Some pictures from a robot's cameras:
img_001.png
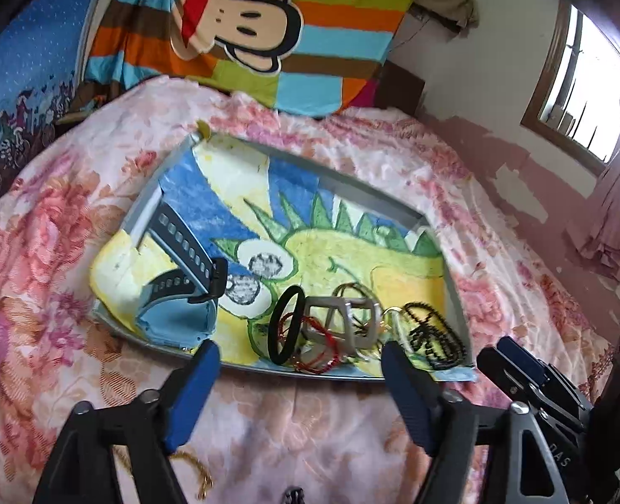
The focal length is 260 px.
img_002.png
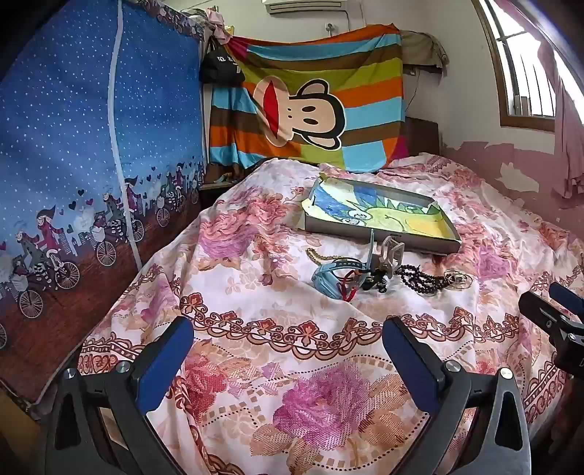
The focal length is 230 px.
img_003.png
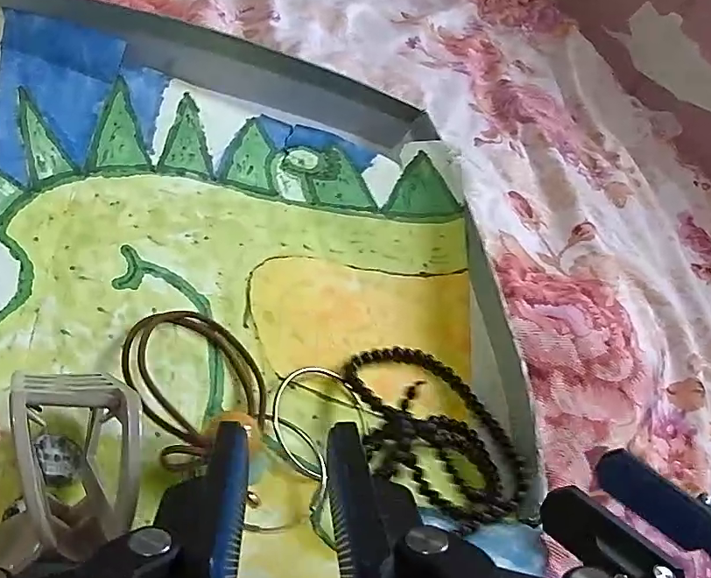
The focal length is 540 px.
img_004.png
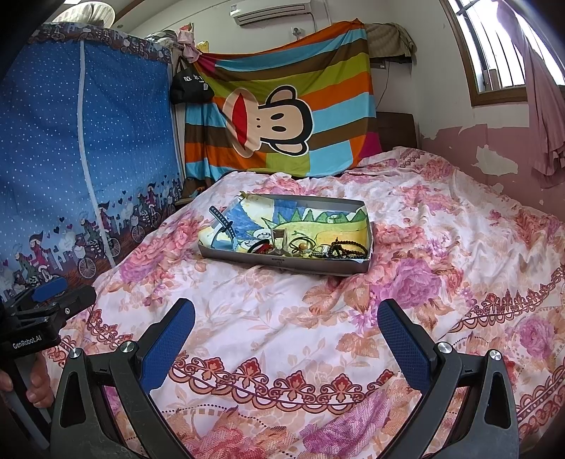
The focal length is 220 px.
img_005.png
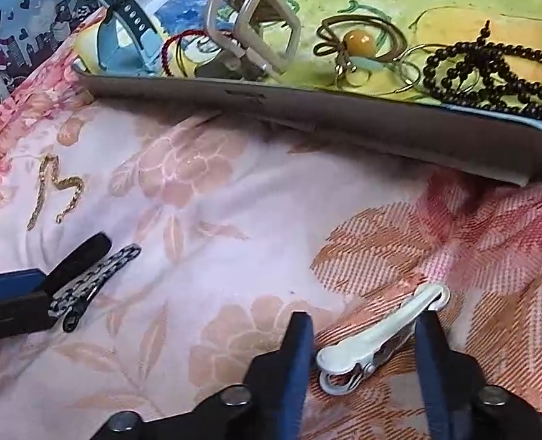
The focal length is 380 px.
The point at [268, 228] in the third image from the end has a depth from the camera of 0.239 m.
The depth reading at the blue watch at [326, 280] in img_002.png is 0.288 m.
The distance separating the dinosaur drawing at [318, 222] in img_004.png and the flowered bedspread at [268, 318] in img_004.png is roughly 0.290 m.
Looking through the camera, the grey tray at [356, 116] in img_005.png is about 0.152 m away.
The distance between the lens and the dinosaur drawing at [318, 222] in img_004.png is 0.515 m.
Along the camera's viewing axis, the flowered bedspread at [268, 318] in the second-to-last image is 0.287 m out.
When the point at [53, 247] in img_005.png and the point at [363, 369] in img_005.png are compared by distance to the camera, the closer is the point at [363, 369] in img_005.png.
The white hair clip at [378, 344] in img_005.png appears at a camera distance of 0.109 m.
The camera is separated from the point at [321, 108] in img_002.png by 1.414 m.
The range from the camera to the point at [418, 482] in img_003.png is 0.196 m.
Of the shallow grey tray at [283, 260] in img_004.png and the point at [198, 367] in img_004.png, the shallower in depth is the point at [198, 367] in img_004.png.
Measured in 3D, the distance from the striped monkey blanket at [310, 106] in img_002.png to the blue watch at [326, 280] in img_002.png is 1.614 m.
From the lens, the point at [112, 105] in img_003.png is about 0.222 m away.
